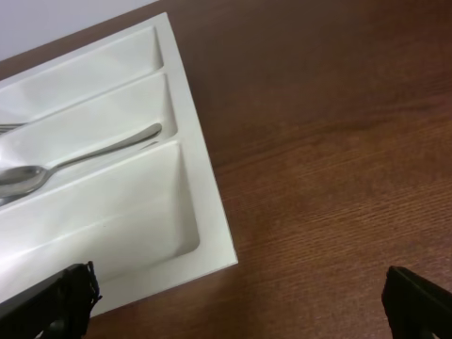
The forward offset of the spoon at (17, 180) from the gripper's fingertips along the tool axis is 202mm.
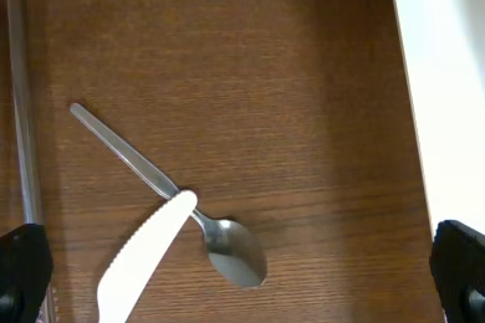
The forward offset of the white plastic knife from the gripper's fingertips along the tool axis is 84mm.
